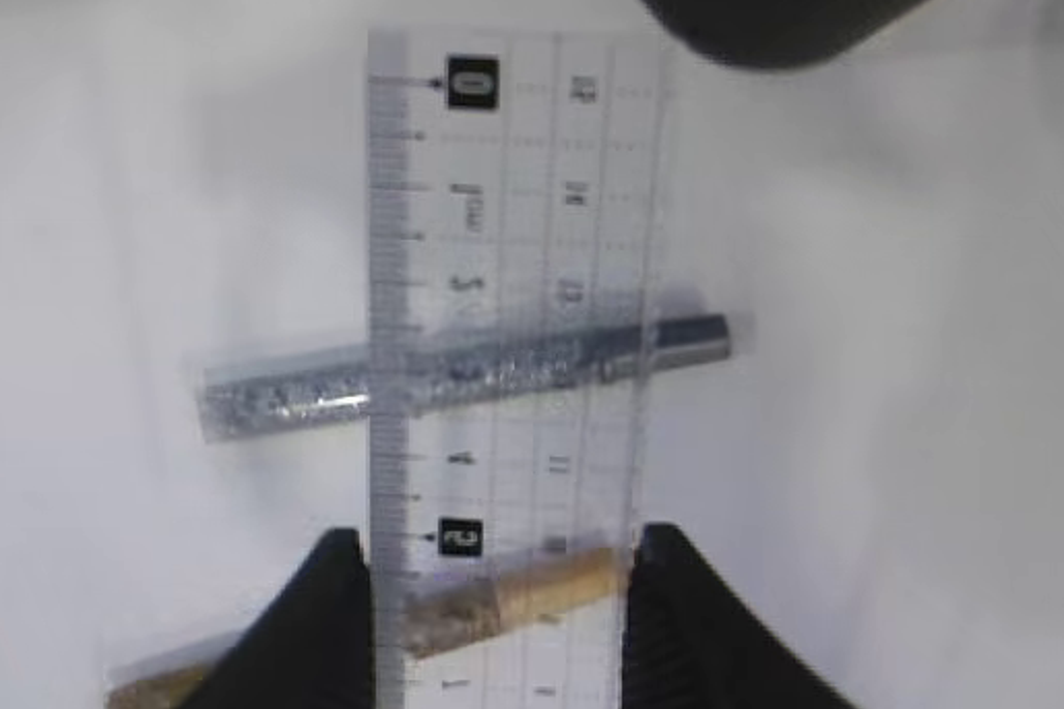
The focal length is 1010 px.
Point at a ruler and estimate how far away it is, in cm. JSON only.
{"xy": [511, 143], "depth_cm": 10.2}
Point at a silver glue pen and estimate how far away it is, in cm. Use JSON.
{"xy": [244, 408], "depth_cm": 25.0}
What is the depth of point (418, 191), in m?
0.104
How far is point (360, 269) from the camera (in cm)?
25.5
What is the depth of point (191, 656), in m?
0.258
